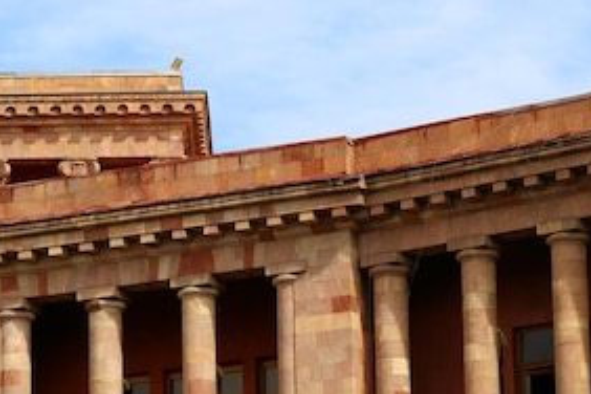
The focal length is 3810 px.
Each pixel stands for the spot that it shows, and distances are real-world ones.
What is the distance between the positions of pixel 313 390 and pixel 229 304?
4.14 m

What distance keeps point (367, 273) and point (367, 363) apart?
5.87ft

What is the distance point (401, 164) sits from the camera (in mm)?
75619

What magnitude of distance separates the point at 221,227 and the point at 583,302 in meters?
8.13

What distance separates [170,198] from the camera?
78.4 meters

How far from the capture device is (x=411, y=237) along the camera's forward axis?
7521 cm

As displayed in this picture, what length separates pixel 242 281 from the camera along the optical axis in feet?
256

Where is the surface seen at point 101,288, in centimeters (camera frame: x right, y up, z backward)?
(-398, -187, -7814)

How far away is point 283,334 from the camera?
249 feet

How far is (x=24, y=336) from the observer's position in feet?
259

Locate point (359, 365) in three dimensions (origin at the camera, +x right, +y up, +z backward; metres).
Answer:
(1.26, -3.32, -75.03)

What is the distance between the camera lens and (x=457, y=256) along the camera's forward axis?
244 ft

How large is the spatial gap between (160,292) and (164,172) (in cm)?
248

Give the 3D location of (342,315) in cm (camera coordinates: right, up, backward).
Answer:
(93, -234, -7532)

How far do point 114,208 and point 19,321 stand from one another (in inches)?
126

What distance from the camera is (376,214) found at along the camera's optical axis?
247 ft

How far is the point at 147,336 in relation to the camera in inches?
3128

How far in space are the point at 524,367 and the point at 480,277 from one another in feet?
6.75
